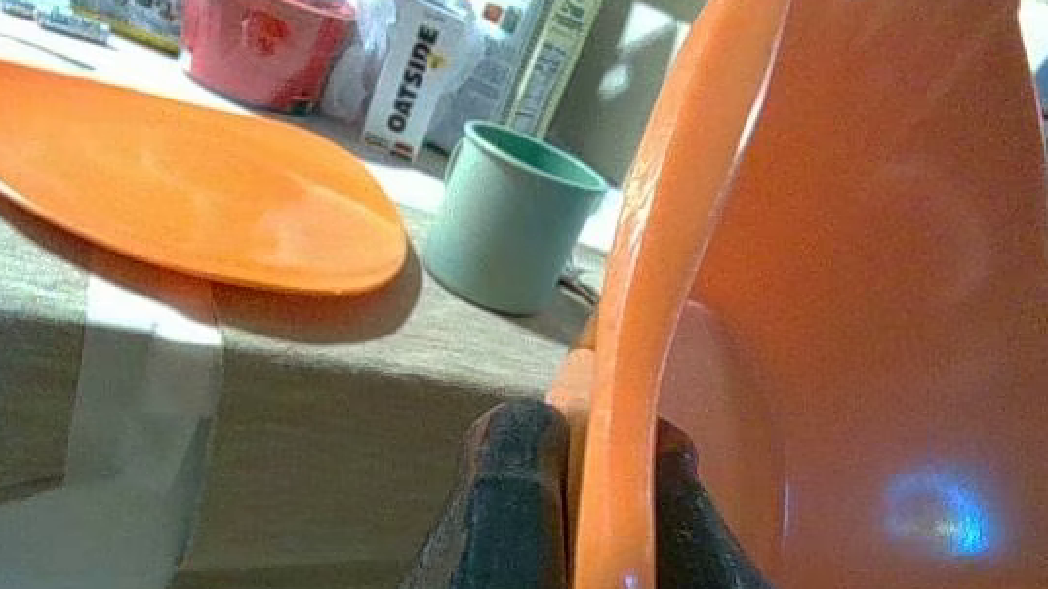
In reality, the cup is 77 millimetres wide.
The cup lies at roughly 411 millimetres from the camera.
